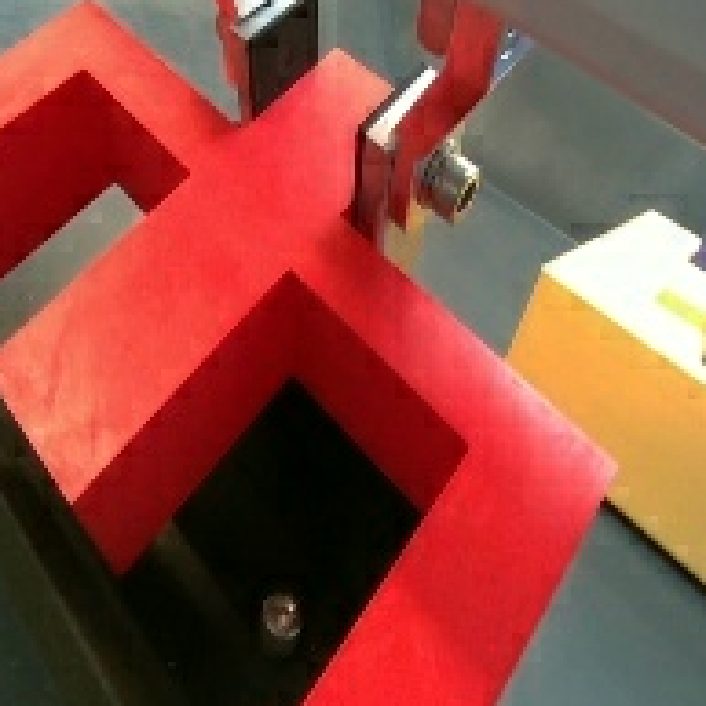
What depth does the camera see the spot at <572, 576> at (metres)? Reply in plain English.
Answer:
The camera sees the spot at <572, 576> at a depth of 0.206 metres.
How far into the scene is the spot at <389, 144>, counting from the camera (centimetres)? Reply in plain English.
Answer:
The camera is separated from the spot at <389, 144> by 11.1 centimetres.
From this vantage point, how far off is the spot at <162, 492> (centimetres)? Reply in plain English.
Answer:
Relative to the camera, the spot at <162, 492> sits at a depth of 11.1 centimetres.
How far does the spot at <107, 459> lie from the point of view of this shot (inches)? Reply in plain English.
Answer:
The spot at <107, 459> is at a depth of 3.7 inches.
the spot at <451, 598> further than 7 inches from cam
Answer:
no
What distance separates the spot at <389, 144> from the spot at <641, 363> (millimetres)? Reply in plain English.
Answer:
The distance of the spot at <389, 144> from the spot at <641, 363> is about 156 millimetres.
